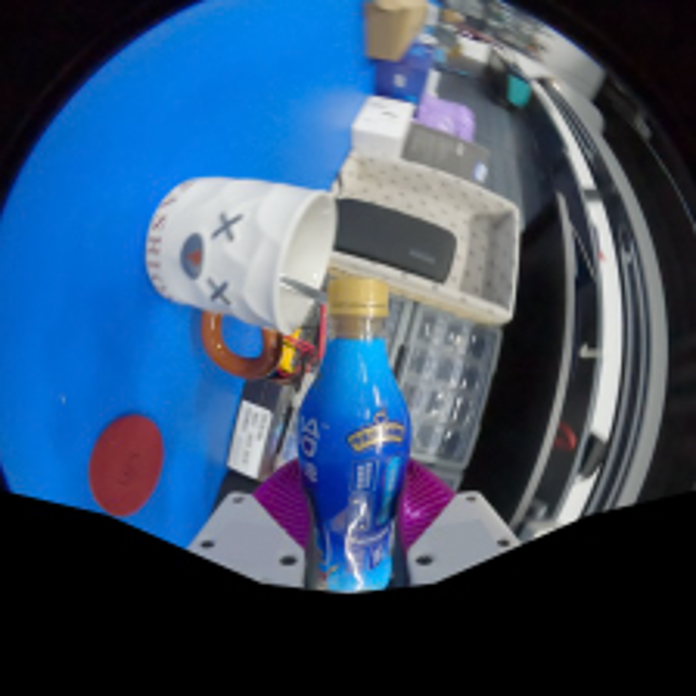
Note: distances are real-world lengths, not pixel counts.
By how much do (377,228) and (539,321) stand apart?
0.351 metres

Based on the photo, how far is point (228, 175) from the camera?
15.9 centimetres

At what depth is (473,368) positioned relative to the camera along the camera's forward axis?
1.527 ft

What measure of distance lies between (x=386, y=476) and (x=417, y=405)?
1.256 feet

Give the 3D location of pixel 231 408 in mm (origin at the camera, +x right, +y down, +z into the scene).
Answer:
(-145, 76, 305)

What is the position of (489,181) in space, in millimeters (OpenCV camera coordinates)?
(478, -564, 707)

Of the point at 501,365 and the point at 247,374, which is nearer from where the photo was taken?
the point at 247,374

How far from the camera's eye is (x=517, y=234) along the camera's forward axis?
0.399 metres

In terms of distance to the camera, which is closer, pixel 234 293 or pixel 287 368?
pixel 234 293

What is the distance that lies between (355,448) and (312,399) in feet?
0.085

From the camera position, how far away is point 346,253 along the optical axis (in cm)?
40.8

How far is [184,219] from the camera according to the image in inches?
4.04

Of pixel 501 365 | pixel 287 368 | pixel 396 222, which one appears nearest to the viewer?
pixel 287 368

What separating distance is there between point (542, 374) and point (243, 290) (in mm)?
467

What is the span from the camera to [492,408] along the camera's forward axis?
53.5 centimetres

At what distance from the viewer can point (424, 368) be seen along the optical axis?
471 millimetres

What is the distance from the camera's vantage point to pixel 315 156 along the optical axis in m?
0.292
